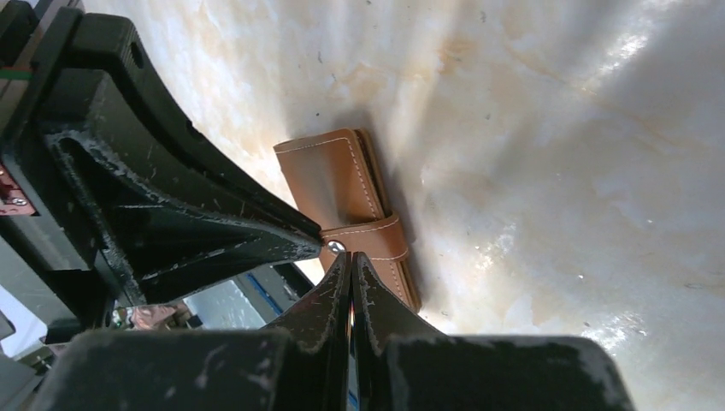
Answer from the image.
Looking through the camera, the spot at (150, 198) is about 11 cm away.
The spot at (223, 79) lies at roughly 25 cm from the camera.
The depth gap between the spot at (534, 245) and the farther spot at (299, 235) is 3 cm.
The spot at (329, 32) lies at roughly 16 cm from the camera.
The distance from the camera to the spot at (563, 224) is 12 cm.
Looking through the camera, the spot at (78, 324) is about 13 cm away.
The spot at (563, 224) and the spot at (299, 235) are 11 cm apart.
